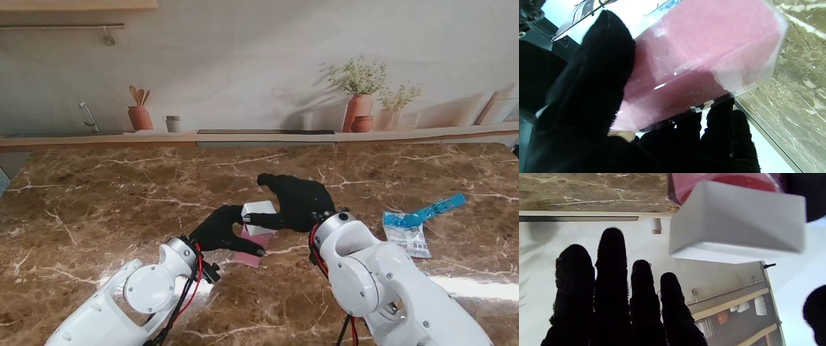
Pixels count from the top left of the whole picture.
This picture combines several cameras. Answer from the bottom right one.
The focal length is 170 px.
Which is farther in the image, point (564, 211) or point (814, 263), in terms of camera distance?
point (814, 263)

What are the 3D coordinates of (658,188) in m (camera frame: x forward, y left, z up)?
(0.443, 0.038, 0.187)

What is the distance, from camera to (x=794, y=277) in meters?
1.130

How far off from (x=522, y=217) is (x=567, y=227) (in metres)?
0.126

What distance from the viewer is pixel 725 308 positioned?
2.808ft

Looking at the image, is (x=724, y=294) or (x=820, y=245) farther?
(x=820, y=245)

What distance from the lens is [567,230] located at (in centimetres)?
53.5

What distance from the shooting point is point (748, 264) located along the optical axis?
101.8cm

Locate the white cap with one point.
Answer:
(735, 224)

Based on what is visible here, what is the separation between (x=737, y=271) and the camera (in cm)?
96.1

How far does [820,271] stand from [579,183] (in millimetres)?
1355

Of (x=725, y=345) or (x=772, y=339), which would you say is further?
(x=772, y=339)

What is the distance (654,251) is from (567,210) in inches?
13.86

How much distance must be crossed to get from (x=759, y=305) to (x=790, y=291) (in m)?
0.263

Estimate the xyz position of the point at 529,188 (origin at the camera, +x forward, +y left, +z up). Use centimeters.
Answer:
(32.1, 30.0, 15.0)

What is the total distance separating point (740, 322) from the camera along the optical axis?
0.895m

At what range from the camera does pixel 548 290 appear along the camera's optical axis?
486mm

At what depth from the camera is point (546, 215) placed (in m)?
0.466
